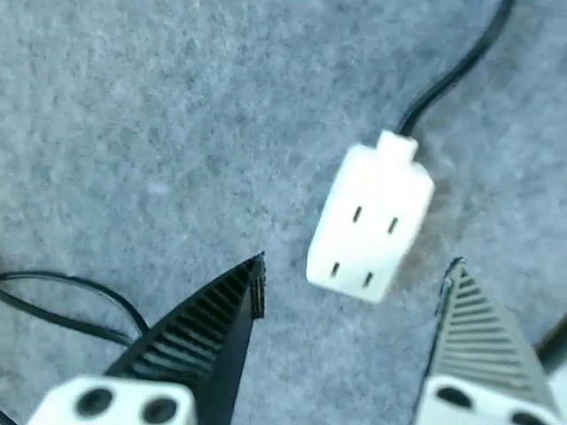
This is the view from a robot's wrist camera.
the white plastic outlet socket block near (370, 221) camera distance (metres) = 0.127
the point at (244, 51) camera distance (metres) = 0.134
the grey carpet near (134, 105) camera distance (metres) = 0.150
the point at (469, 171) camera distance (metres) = 0.136
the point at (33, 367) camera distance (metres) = 0.222
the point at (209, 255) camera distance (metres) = 0.170
